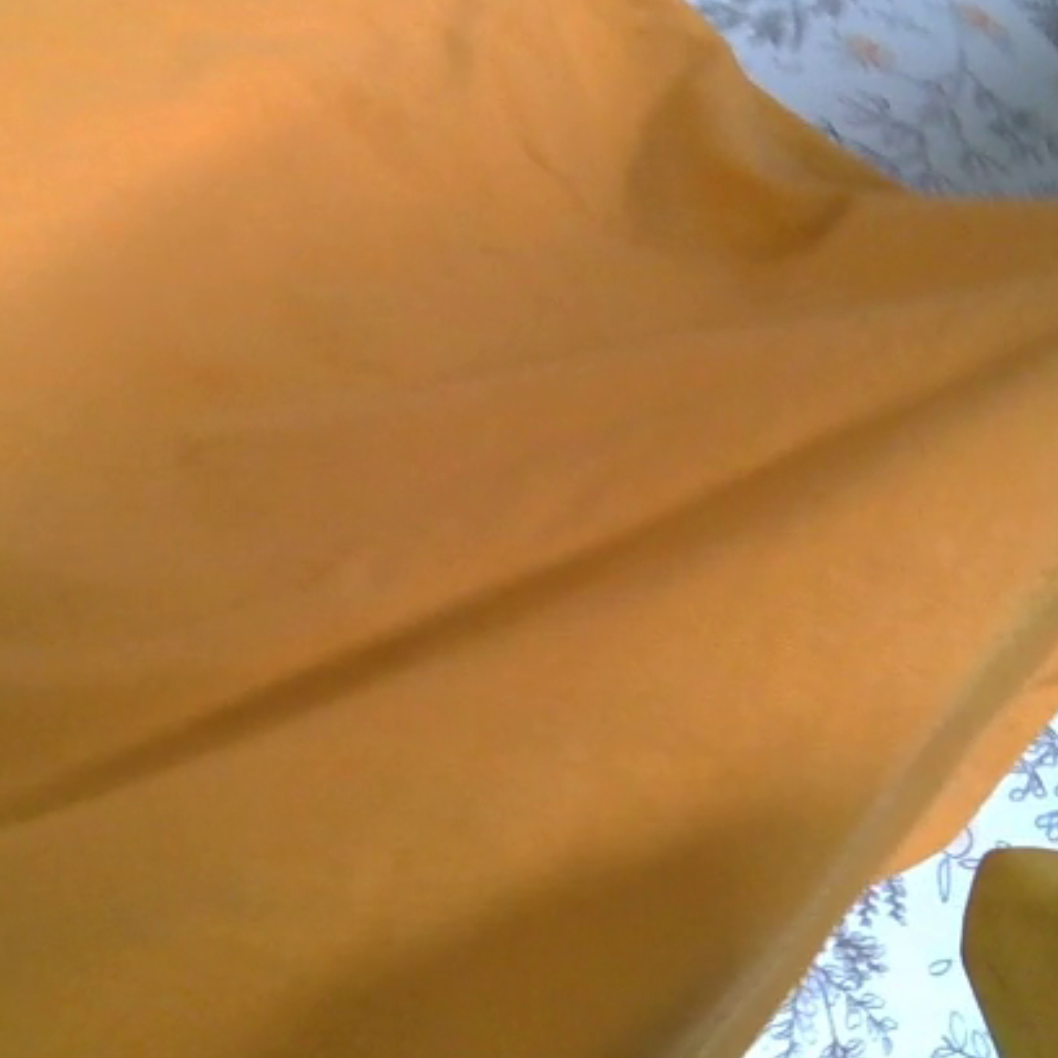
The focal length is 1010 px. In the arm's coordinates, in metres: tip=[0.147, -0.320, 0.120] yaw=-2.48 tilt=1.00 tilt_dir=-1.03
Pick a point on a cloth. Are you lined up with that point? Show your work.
Cloth: at (254, 402)
Spot straight below the gripper: (377, 996)
Offset right in the picture ≈ -0.030 m
Offset up in the picture ≈ 0.130 m
Picture right, in the arm's axes = (cos(yaw), sin(yaw)) = (cos(-2.48), sin(-2.48)) = (-0.789, -0.614)
Picture up, in the arm's axes = (-sin(yaw), cos(yaw)) = (0.614, -0.789)
Move = offset right * picture right + offset up * picture up = -0.030 * (-0.789, -0.614) + 0.130 * (0.614, -0.789) = (0.103, -0.084) m
New position = tip + move = (0.147, -0.320) + (0.103, -0.084) = (0.250, -0.404) m
Distance to move = sqrt(0.103^2 + (-0.084)^2) = 0.133 m
Lined up (within 0.02 m)? 0.133 >= 0.02, so no
